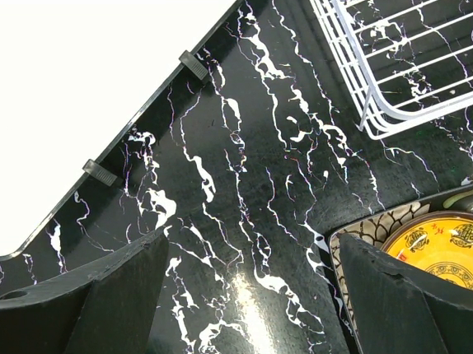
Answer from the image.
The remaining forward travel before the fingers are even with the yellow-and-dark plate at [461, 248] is 7.3 cm.
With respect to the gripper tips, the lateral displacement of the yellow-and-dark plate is 18.7 cm right.
